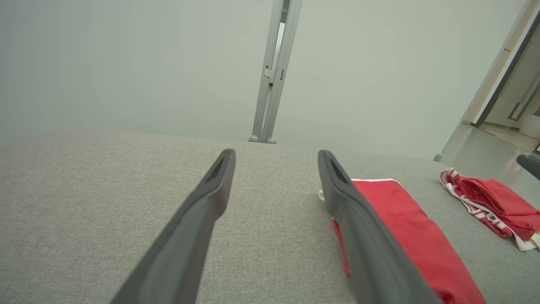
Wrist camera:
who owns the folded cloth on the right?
can't tell from a photo
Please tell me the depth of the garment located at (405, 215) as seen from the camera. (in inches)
about 10.2 inches
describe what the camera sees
Two dark gripper fingers reach over a grey surface with red, white-edged folded fabric on the right and a pale panel with a metal post behind.
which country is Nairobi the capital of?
Nairobi is the capital of Kenya.
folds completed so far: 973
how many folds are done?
973 folds
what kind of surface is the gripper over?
a grey, fabric-looking surface
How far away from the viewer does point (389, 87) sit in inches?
about 32.0 inches
